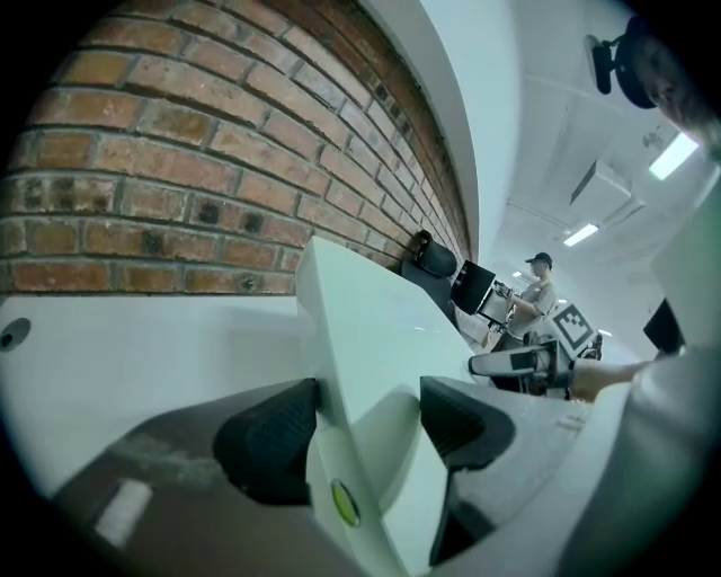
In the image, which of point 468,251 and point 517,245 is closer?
point 468,251

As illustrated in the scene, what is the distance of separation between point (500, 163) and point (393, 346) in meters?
1.469

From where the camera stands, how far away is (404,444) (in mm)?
73

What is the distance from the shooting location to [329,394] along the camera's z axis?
0.258 feet

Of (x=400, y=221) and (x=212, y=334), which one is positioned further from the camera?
(x=400, y=221)

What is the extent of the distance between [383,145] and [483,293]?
1.585 metres

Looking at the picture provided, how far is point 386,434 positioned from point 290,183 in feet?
1.224

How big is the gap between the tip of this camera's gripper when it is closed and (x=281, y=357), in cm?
19.4

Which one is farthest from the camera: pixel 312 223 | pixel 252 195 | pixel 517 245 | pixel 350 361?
pixel 517 245

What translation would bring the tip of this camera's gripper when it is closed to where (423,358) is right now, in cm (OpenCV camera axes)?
(3.5, -0.4, 0.9)

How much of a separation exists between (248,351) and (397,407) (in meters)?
0.229

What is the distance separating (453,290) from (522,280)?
4.179 m

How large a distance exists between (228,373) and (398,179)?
610mm

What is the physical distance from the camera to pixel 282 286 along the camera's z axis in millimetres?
370

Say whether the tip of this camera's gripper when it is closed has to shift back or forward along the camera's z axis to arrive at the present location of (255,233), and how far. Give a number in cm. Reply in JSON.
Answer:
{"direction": "forward", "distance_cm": 16.2}

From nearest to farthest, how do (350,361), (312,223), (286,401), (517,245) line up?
(286,401), (350,361), (312,223), (517,245)

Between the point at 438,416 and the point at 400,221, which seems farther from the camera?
the point at 400,221

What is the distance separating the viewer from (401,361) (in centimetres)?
10.7

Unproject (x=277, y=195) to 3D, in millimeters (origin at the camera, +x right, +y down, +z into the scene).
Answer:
(-161, -179, 266)

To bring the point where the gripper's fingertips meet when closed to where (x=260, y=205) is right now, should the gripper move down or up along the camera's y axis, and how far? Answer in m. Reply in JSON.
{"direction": "up", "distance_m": 0.209}

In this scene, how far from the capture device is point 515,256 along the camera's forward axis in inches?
138.82

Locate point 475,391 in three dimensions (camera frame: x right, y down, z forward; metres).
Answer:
(0.049, 0.044, 0.061)

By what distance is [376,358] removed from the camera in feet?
0.324

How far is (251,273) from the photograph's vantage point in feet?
0.991

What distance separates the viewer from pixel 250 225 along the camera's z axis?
0.258 m

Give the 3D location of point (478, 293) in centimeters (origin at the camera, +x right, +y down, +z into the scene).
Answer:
(109.5, 0.4, 147.4)

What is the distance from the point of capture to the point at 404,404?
0.291 ft
